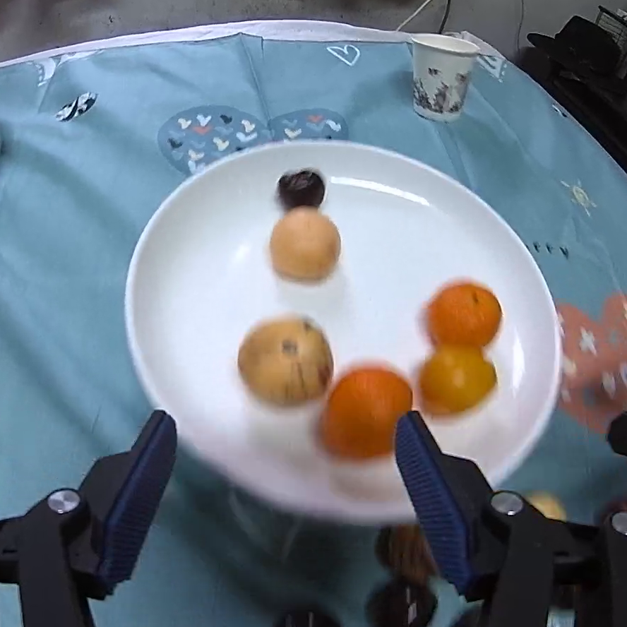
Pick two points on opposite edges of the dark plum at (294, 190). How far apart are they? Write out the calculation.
Real size ≈ 3.2 cm
Opposite edges: (277, 192), (324, 187)
Size in the image = √((324 − 277)² + (192 − 187)²) = 47 px
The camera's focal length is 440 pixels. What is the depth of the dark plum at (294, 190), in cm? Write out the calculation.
Depth = focal length × real size / size in the image = 440 × 3.2 / 47 = 30.0 cm
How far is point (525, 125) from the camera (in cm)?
41.7
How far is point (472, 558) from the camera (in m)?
0.06
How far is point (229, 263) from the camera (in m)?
0.26
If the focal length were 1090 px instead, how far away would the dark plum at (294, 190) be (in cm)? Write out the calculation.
Depth = focal length × real size / size in the image = 1090 × 3.2 / 47 = 74.2 cm
